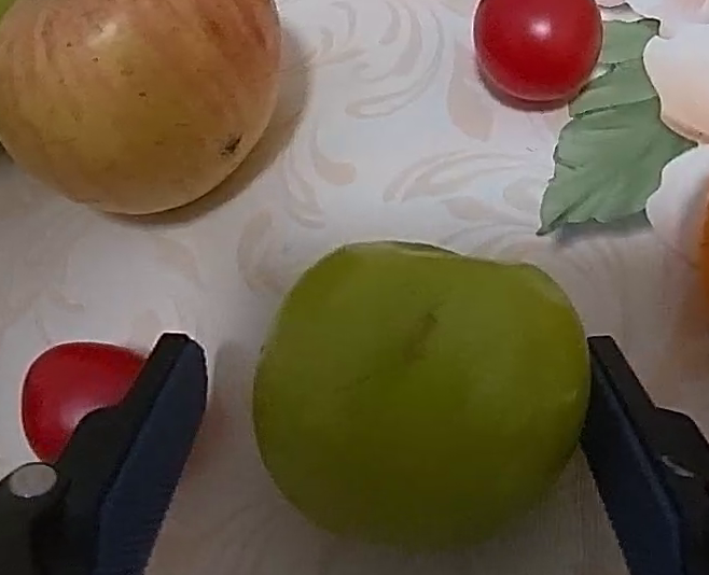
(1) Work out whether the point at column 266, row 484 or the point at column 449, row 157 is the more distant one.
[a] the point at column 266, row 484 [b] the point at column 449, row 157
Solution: b
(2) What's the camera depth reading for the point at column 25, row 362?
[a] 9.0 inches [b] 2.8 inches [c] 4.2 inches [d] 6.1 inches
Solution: d
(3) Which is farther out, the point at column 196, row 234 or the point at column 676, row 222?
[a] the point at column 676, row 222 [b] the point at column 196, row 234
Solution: b
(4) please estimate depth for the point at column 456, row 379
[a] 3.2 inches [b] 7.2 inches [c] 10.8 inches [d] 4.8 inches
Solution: a
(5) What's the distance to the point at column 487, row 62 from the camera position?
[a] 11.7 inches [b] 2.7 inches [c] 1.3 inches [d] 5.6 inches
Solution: d
